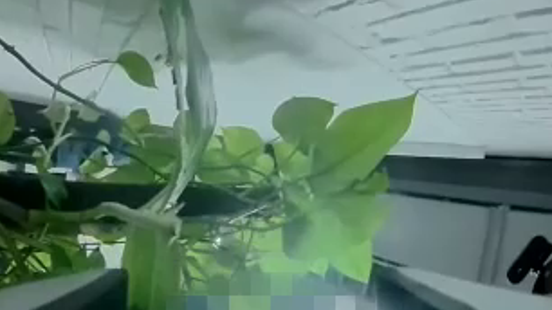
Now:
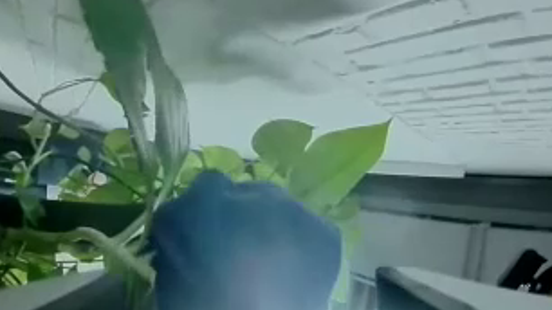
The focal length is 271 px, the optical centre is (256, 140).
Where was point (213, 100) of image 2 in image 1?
[232, 79]
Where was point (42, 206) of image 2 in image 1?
[64, 187]
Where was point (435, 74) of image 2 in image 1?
[460, 47]
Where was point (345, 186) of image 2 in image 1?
[371, 161]
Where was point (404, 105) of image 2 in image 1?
[427, 81]
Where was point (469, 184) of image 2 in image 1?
[490, 166]
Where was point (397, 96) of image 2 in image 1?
[420, 71]
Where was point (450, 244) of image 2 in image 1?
[469, 227]
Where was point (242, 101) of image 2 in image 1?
[261, 80]
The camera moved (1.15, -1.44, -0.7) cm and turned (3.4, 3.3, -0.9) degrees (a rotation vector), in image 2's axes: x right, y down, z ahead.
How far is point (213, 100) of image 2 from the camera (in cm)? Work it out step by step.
In image 1: (232, 79)
Lens distortion: small
Corrected for the turn = (232, 79) rotated by (-3.4, -3.3, 0.9) degrees = (217, 95)
Parallax in y = 95 - 100 = -5 px, too small to triangulate
Estimated depth: about 79.3 cm
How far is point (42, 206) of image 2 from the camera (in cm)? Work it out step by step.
In image 1: (64, 187)
Lens distortion: too large to triangulate
Estimated depth: about 35.3 cm
